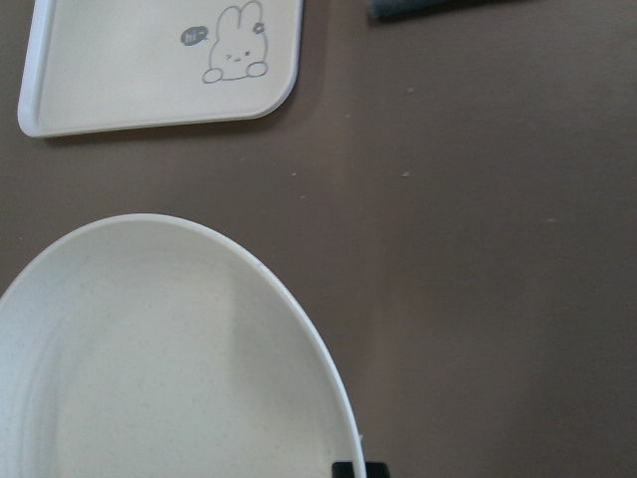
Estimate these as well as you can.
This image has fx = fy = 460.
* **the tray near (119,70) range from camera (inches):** 14.7
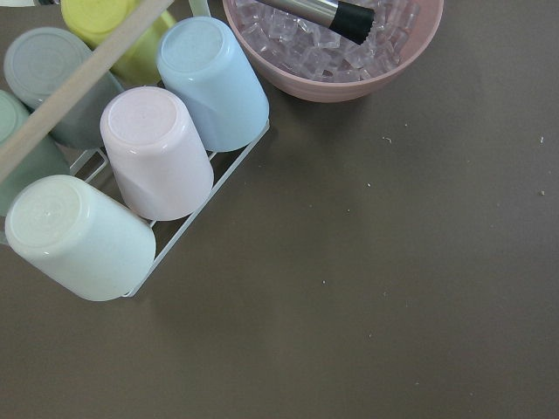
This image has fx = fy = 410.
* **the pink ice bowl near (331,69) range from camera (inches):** 15.5
